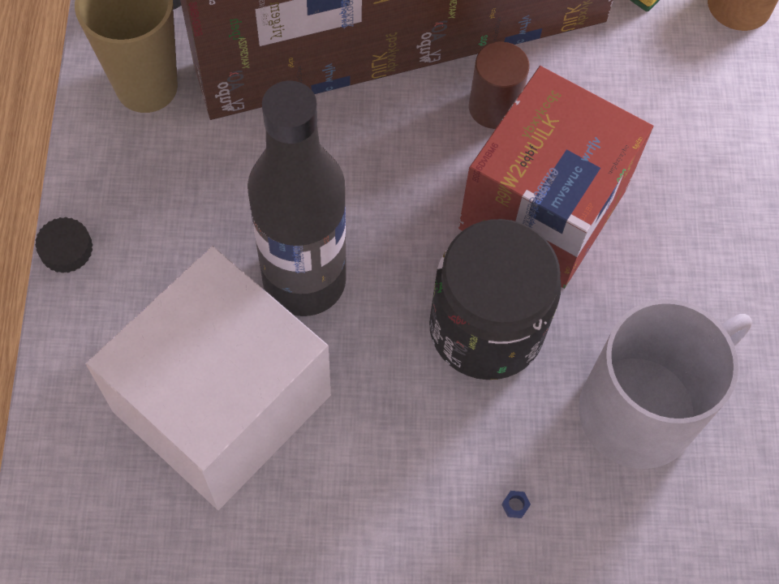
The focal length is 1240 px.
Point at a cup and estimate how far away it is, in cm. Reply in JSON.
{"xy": [136, 59], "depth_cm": 86.4}
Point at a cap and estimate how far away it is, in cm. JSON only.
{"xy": [64, 245], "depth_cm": 87.9}
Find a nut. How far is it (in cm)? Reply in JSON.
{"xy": [519, 496], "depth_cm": 82.2}
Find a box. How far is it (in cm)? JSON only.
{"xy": [556, 166], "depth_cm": 82.5}
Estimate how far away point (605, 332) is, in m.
0.878
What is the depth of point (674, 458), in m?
0.838
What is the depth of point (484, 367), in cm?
83.4
